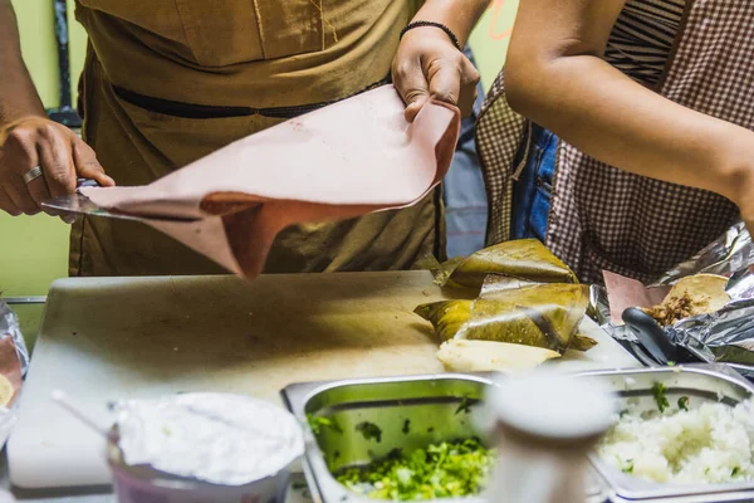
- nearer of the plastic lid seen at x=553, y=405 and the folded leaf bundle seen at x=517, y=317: plastic lid
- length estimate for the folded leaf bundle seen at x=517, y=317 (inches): 5
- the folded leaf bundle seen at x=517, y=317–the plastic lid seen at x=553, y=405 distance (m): 0.31
